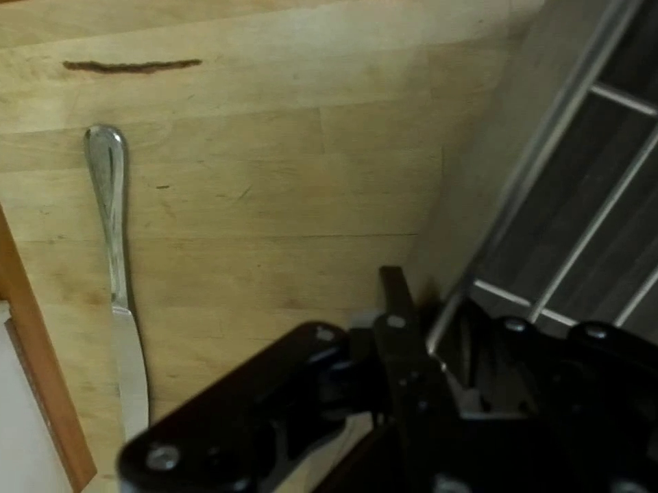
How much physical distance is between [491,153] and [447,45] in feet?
0.331

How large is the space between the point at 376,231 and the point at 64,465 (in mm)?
2043

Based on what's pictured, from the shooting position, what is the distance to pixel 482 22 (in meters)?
0.224

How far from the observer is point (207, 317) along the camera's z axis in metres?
0.321

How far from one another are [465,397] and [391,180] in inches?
5.85

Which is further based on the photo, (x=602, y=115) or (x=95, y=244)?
(x=95, y=244)

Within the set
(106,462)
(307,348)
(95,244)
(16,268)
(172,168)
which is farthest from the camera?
(16,268)

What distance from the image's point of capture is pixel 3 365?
1.595 meters

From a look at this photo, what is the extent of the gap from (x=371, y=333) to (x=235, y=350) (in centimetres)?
21.5

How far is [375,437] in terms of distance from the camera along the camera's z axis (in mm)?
91

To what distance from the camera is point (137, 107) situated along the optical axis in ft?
0.907

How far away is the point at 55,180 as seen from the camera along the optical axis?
30.7 cm

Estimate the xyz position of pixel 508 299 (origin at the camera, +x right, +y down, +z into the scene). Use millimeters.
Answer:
(79, 23, 222)

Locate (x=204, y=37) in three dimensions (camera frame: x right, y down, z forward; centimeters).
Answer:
(-6.3, -10.6, 25.4)

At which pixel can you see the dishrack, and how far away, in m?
[609, 198], 0.201 m

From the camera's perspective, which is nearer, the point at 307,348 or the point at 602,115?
the point at 307,348

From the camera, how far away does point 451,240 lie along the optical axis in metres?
0.158

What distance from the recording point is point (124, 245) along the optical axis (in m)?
0.311
